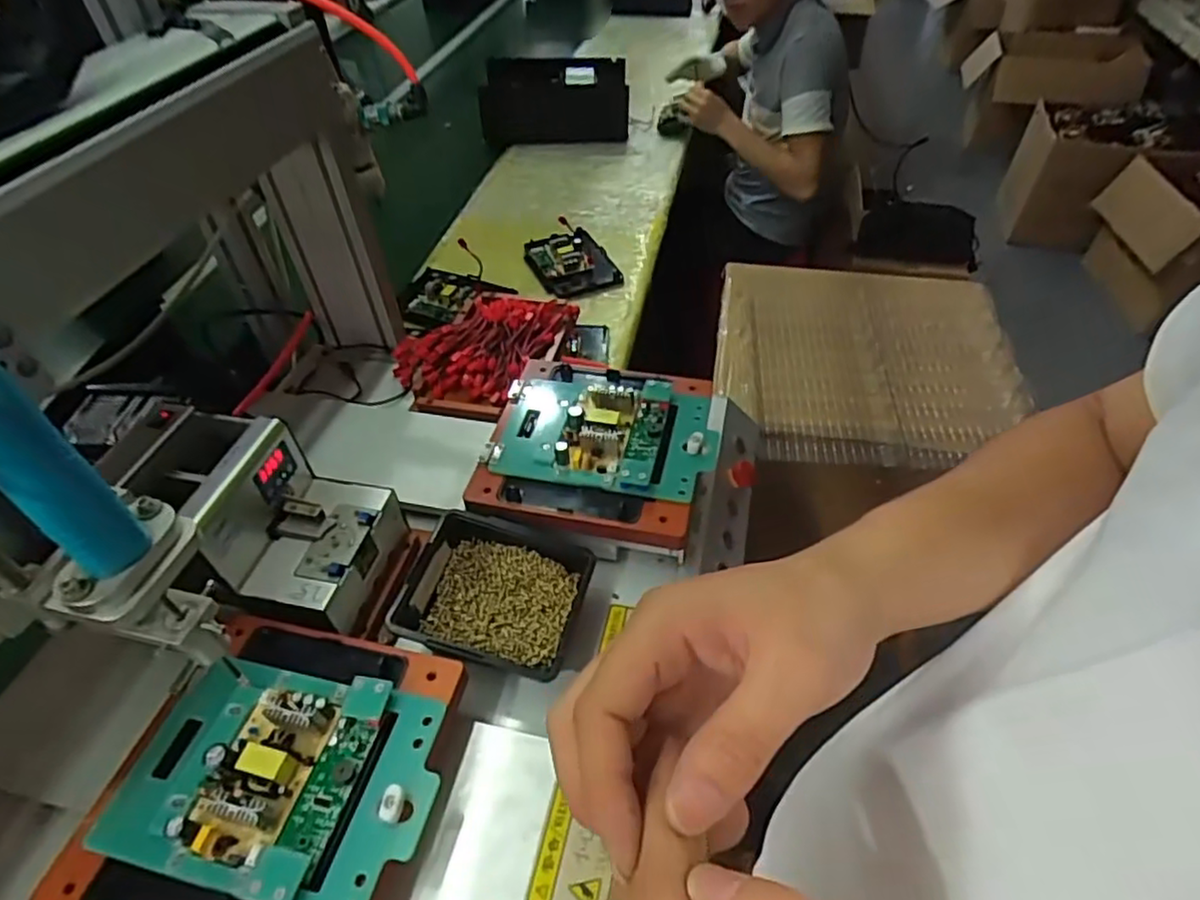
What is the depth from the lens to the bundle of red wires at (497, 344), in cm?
80.0
